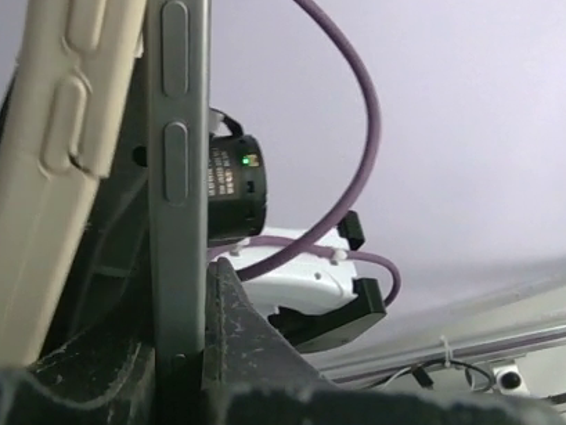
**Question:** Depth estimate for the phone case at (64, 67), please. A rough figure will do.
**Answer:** 0.08 m

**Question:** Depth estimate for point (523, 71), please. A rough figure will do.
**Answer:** 0.85 m

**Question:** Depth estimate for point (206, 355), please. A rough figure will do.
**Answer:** 0.09 m

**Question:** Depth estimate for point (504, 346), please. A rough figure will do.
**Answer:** 0.87 m

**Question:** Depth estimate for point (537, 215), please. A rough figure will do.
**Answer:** 0.93 m

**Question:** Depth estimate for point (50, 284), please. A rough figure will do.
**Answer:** 0.09 m

